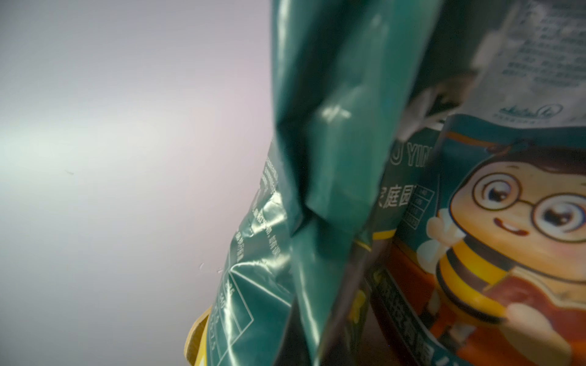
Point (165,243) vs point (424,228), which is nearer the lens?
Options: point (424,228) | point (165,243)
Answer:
point (424,228)
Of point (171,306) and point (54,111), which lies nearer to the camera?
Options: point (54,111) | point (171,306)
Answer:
point (54,111)
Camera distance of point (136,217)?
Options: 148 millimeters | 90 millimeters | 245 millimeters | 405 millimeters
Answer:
405 millimeters
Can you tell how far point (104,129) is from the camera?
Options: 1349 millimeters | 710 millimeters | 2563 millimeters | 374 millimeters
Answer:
374 millimeters
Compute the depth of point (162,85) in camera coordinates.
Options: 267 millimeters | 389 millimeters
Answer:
389 millimeters
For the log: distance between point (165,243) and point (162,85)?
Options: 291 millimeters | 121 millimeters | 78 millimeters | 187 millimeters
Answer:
291 millimeters
